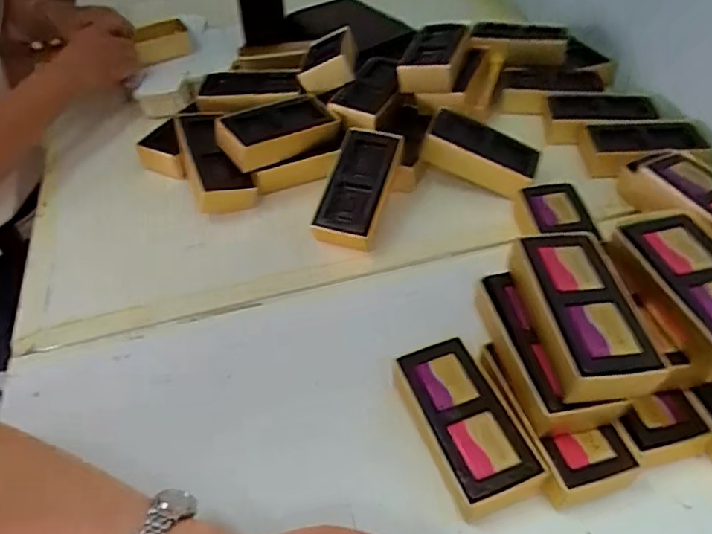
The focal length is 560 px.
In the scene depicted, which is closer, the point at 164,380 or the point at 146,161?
the point at 164,380

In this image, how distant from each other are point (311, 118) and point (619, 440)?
412 mm

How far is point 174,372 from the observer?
17.61 inches

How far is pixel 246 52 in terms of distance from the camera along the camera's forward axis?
0.736 m

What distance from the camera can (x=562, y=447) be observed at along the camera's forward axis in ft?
1.154

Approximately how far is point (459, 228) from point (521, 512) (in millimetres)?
263

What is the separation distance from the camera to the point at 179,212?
1.958 feet

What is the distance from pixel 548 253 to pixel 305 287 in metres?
0.215

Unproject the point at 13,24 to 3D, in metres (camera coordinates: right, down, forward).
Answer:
(-0.594, -0.420, 0.968)

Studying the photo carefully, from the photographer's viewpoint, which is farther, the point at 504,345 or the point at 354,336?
the point at 354,336

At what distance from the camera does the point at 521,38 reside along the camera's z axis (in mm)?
698

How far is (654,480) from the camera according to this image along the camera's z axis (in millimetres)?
361

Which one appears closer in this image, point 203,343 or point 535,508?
point 535,508

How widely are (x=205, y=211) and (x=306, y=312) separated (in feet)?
0.551

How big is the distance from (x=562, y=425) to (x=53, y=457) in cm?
30.8

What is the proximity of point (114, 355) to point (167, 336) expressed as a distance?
44mm

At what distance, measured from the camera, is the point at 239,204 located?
572 mm

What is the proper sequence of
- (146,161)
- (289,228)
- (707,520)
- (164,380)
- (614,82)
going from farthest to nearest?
1. (614,82)
2. (146,161)
3. (289,228)
4. (164,380)
5. (707,520)

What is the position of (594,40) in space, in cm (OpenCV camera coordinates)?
(30.7, -29.2, 72.0)

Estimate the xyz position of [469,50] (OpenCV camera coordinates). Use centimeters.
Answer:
(12.6, -24.1, 62.3)

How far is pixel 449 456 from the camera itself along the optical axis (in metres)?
0.356

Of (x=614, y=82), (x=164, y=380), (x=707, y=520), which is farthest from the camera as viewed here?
(x=614, y=82)

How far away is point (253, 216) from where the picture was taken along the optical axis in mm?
573
